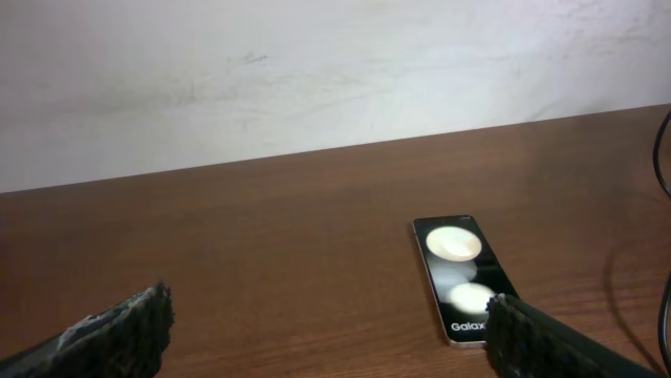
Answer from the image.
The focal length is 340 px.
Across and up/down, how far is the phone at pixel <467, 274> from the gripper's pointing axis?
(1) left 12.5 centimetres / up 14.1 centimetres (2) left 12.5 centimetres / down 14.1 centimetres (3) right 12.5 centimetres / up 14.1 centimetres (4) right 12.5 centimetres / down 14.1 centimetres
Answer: (4) right 12.5 centimetres / down 14.1 centimetres
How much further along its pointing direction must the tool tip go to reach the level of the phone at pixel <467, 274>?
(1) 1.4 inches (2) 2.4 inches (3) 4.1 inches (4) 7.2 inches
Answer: (4) 7.2 inches
